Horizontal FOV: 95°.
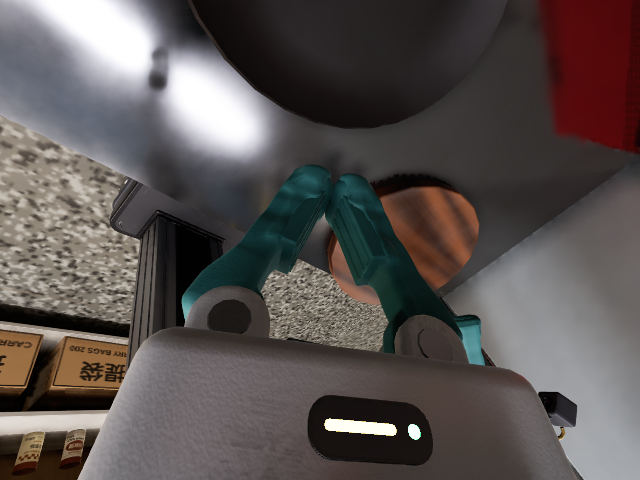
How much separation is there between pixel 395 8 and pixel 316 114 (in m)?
0.091

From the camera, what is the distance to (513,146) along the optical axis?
0.371 metres

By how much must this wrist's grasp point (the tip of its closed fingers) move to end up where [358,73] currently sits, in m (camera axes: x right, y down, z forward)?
(0.027, -0.111, 0.111)

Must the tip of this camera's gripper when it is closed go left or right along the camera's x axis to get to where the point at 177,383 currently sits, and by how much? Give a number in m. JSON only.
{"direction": "left", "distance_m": 0.023}

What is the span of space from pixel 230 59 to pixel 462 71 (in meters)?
0.189

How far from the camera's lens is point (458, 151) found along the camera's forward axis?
13.57 inches

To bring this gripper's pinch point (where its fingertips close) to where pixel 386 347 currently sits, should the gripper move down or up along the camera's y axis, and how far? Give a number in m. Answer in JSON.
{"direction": "down", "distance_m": 0.050}

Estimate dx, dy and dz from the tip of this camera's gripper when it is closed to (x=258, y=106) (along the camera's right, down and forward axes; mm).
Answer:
(-53, -87, 114)

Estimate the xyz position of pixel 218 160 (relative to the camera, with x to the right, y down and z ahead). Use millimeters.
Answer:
(-88, -69, 254)

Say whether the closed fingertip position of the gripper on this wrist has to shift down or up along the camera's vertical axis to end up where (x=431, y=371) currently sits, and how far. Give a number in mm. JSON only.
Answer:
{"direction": "down", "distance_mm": 44}

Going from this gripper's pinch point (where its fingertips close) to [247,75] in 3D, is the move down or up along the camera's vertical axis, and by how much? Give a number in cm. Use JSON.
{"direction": "up", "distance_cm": 8.8}

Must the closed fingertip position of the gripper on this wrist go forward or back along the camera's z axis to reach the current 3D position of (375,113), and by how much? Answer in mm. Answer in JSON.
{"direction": "forward", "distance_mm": 129}

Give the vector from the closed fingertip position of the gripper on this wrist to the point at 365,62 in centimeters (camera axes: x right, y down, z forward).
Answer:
(3.2, -11.8, 10.7)

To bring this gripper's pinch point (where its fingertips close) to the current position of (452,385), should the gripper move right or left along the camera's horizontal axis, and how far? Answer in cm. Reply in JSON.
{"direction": "right", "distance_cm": 1.9}

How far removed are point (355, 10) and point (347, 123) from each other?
74 millimetres

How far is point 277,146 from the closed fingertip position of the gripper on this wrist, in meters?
0.162

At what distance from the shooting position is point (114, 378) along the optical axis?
4.213 ft

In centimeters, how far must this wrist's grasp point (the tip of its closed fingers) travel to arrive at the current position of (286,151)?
16.5

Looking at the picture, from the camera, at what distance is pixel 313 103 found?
228mm

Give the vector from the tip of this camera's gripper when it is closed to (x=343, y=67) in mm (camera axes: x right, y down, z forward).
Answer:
(14, -112, 104)
